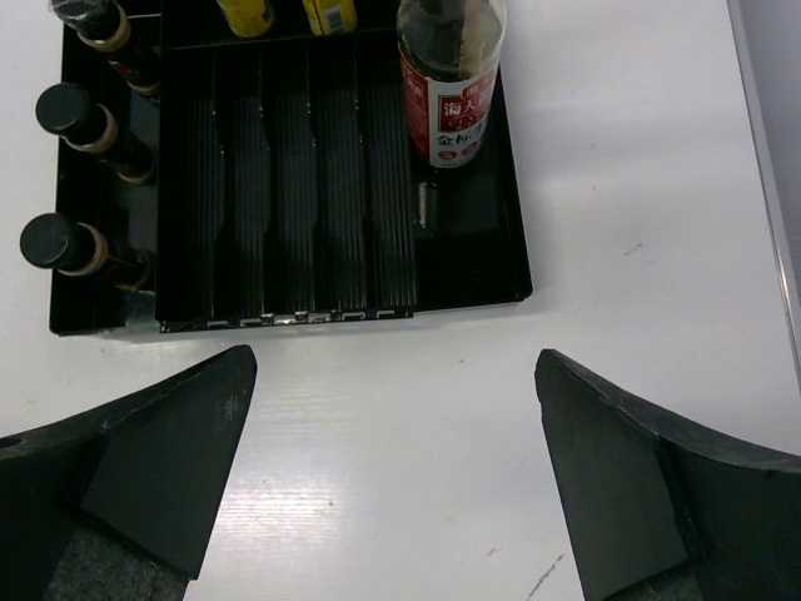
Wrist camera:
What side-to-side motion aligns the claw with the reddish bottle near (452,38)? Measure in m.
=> 0.027 right
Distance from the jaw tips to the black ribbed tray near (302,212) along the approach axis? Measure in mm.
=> 262
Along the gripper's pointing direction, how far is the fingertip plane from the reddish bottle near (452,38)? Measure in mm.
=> 203
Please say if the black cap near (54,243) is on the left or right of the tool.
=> left
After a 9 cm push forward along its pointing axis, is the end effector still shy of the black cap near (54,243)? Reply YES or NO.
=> YES
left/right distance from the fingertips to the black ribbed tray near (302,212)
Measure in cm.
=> 9.4 left
